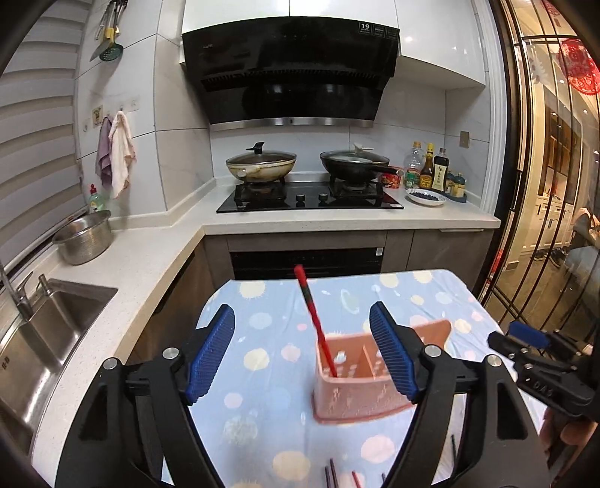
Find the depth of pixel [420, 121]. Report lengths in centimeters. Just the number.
113

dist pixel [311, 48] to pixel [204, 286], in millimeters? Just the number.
1015

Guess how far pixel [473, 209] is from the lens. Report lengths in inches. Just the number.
36

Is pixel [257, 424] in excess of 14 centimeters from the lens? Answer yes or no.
Yes

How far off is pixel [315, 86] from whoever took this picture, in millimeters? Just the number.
918

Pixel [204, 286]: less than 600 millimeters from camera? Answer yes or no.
No

